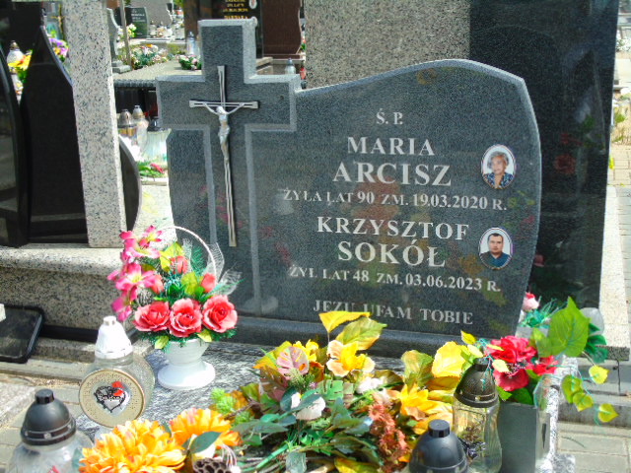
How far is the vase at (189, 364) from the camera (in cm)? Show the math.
Edge pixels: (158, 372), (215, 372)
Real span ≈ 14.2 cm
Span in pixels = 215 − 158 = 57 px
Focal length ≈ 840 px
Depth = focal length × real span / span in pixels = 840 × 14.2 / 57 = 209.3 cm
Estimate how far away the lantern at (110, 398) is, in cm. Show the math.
Edge pixels: (106, 316), (106, 432)
Real span ≈ 24.4 cm
Span in pixels = 432 − 316 = 116 px
Depth = focal length × real span / span in pixels = 840 × 24.4 / 116 = 176.7 cm
